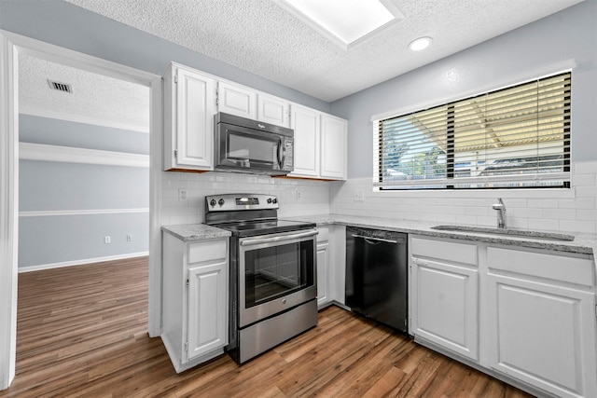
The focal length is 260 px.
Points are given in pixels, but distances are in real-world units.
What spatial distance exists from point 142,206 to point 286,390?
15.8ft

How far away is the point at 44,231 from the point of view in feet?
13.8

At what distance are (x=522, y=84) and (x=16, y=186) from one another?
3828 mm

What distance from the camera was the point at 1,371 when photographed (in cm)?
162

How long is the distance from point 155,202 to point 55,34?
4.37 ft

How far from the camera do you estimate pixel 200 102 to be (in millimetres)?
2123

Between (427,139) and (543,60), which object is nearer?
(543,60)

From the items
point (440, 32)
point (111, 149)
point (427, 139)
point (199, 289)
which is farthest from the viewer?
point (111, 149)

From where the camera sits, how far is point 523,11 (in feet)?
6.21

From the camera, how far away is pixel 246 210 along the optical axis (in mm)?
2607

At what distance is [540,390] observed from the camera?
5.00 ft

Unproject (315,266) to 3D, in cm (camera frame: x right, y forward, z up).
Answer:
(16, 239, -62)

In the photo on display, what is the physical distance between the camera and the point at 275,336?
6.75 ft

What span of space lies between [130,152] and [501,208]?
5845 mm

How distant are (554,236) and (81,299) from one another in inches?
180

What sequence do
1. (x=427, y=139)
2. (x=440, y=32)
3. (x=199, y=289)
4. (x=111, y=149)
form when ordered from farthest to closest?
1. (x=111, y=149)
2. (x=427, y=139)
3. (x=440, y=32)
4. (x=199, y=289)

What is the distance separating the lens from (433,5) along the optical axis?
71.6 inches

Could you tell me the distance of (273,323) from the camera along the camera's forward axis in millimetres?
2047

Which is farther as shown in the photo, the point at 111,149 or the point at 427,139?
the point at 111,149

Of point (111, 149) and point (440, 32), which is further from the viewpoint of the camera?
point (111, 149)

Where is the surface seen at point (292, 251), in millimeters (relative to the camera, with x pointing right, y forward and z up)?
(-52, 2232, -451)

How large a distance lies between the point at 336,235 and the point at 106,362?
84.6 inches

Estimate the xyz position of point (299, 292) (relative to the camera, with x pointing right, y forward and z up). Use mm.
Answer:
(12, 2240, -808)
